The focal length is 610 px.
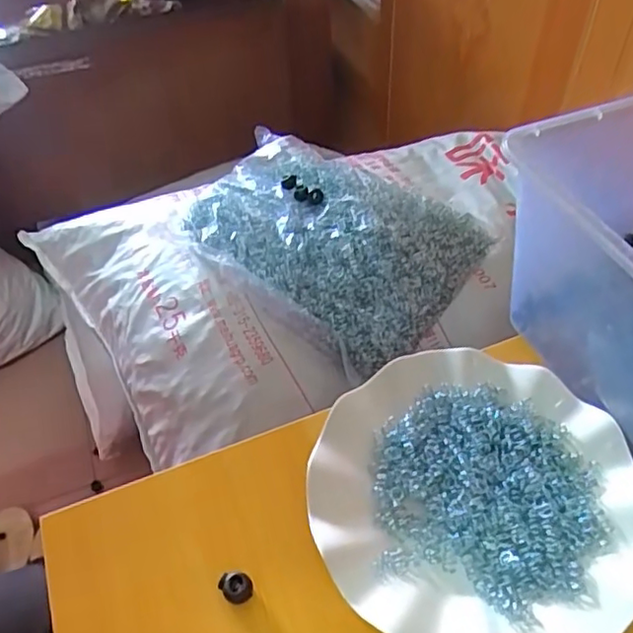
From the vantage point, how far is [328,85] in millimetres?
1212

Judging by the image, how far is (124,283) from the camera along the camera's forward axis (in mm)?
606

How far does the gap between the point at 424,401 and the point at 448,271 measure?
19.9 cm

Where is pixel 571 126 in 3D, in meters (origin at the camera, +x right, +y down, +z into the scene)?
(0.152, -0.114, 0.366)

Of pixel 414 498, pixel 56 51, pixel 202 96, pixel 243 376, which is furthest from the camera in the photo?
pixel 202 96

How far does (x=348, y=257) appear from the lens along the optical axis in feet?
1.738

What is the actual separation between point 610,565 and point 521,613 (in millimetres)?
54

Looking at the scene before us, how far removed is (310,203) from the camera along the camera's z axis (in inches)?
22.53

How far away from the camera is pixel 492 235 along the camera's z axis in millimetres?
597

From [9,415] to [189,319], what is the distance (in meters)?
0.614

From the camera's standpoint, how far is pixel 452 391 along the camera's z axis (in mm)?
388

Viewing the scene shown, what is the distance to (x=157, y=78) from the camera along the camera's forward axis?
3.517 ft

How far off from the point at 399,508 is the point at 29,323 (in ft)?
2.936

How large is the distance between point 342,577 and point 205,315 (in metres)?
0.298

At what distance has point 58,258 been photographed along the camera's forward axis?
67.8 cm

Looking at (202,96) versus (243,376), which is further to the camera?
(202,96)

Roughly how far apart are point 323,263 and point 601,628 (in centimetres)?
33.4

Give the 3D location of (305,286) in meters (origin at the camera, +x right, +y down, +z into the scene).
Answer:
(-0.010, -0.026, 0.529)

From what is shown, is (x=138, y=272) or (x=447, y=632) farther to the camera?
(x=138, y=272)

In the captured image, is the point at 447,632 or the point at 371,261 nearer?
the point at 447,632

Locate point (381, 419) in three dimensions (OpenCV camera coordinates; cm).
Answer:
(4.0, 6.4, 38.0)

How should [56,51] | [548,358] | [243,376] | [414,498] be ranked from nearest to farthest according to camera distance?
1. [414,498]
2. [548,358]
3. [243,376]
4. [56,51]

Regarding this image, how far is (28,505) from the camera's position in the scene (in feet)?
2.913
